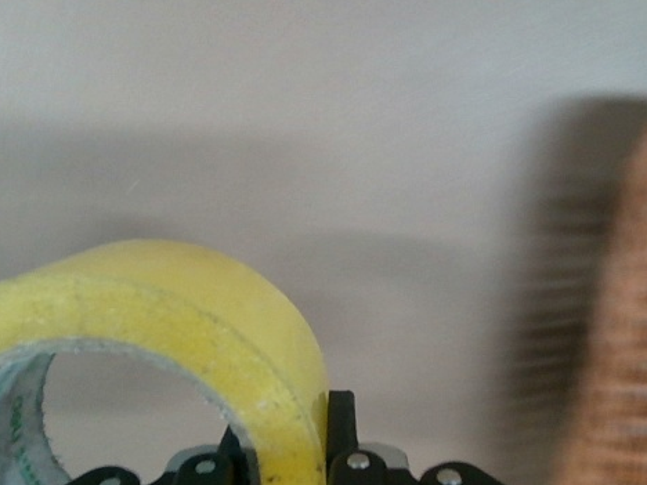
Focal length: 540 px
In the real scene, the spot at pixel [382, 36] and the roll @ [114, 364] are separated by 0.221 m, point to point.
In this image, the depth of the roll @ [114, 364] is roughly 0.292 m.
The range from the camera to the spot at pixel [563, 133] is 0.264 m.
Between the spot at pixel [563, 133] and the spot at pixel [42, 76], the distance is 0.259 m.
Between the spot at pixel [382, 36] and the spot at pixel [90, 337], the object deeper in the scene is the spot at pixel [382, 36].
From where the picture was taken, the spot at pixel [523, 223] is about 0.274 m away.
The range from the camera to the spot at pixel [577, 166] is 0.267 m.
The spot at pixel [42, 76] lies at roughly 0.259 m from the camera.
